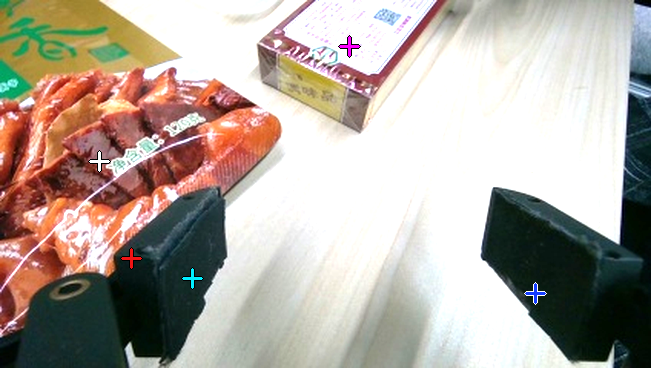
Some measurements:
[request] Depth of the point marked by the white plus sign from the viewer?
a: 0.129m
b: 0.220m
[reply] a
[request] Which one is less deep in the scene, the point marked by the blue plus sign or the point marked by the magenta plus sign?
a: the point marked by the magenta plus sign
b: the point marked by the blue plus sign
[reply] b
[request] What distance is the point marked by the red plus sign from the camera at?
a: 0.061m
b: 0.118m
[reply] a
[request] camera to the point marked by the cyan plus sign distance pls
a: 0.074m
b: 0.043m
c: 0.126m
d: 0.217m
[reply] a
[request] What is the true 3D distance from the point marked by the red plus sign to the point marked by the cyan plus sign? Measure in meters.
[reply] 0.016m
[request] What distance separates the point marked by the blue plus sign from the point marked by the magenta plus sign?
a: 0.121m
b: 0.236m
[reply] a
